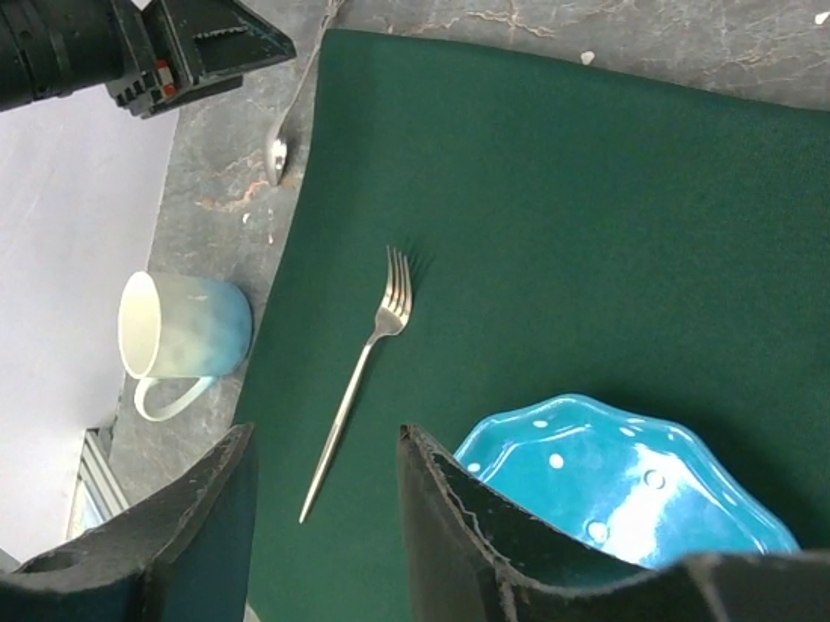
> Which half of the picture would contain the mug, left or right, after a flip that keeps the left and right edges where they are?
left
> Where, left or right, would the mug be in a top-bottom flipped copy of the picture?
left
